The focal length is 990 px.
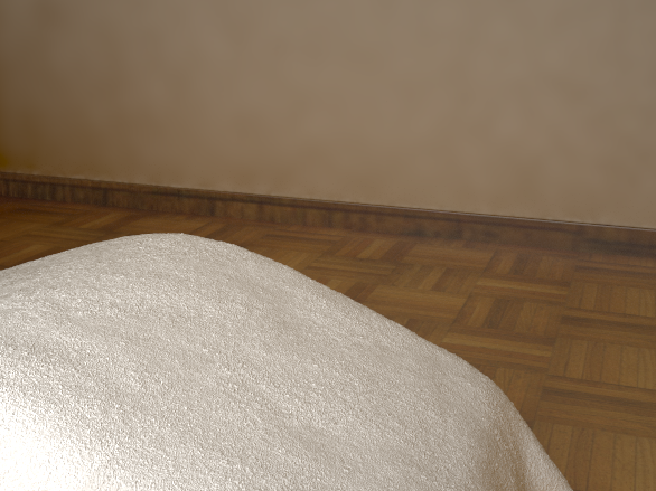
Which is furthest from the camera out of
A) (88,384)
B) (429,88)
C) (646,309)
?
(429,88)

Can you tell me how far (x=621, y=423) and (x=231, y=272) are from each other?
112 cm

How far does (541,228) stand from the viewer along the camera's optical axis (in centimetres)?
342

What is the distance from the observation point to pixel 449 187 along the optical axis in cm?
349

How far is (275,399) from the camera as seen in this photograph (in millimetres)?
1043

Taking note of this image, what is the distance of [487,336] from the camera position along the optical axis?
258 cm

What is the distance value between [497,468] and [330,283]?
1.80 metres

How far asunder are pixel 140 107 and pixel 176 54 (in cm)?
26

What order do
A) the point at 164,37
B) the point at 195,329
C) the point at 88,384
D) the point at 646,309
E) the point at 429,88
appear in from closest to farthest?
the point at 88,384 → the point at 195,329 → the point at 646,309 → the point at 429,88 → the point at 164,37

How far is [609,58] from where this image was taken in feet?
10.6

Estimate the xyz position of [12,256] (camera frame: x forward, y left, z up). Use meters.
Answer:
(3.16, 1.01, -0.04)

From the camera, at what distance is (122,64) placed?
3.76 m

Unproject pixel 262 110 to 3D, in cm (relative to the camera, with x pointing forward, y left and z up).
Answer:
(363, 24, 50)

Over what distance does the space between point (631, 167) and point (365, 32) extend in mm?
988

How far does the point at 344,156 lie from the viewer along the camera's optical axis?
3.58 m

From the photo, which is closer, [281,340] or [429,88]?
[281,340]

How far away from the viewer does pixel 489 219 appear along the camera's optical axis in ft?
11.4

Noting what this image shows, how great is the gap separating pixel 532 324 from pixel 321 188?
1178 mm

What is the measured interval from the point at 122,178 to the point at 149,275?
2744mm

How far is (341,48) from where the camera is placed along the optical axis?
3.48 m

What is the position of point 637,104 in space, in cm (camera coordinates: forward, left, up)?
(324, -100, 46)

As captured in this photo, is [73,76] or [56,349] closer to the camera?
[56,349]

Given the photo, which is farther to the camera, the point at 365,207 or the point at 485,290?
the point at 365,207
